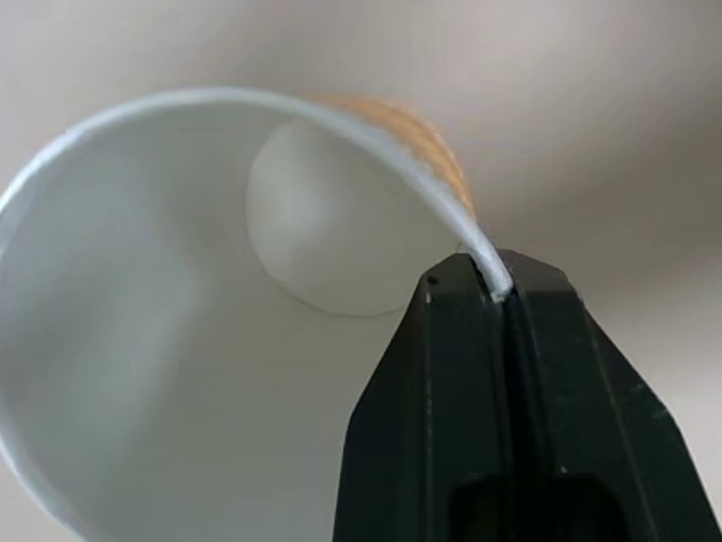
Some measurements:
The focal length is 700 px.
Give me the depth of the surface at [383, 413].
7 centimetres

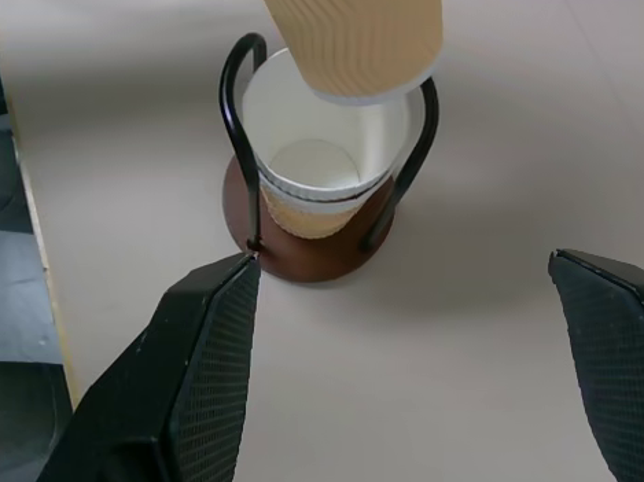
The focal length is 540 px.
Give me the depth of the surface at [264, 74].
23 centimetres

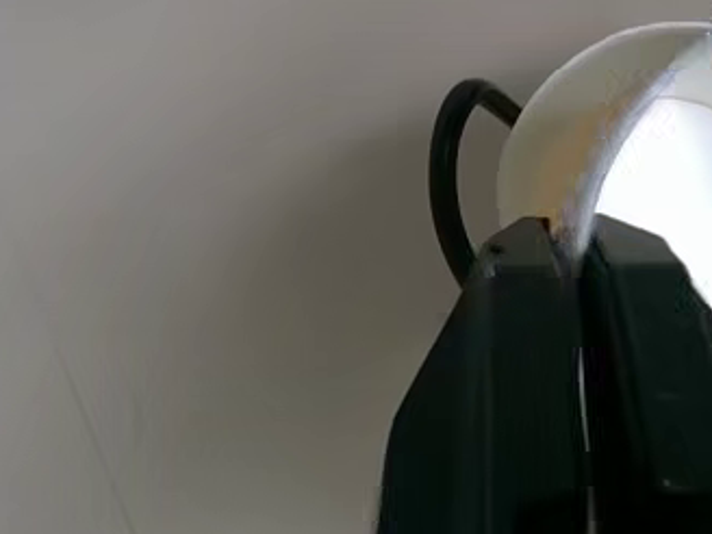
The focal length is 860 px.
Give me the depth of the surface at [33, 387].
38 centimetres

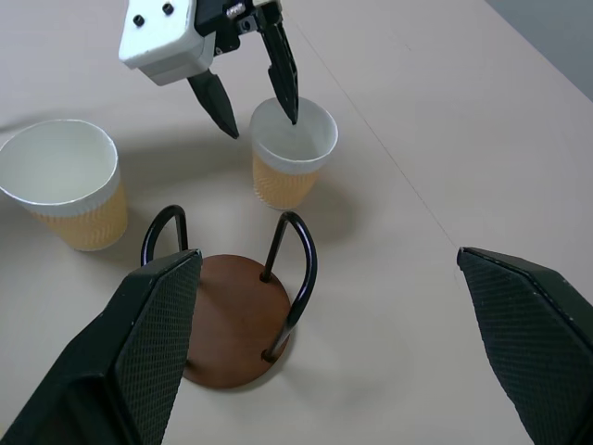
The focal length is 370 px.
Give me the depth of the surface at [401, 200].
38 centimetres

